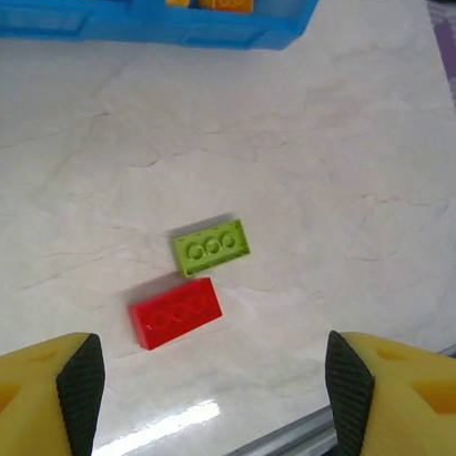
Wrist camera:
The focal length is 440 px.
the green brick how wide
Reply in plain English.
It's about 3.0 centimeters across.

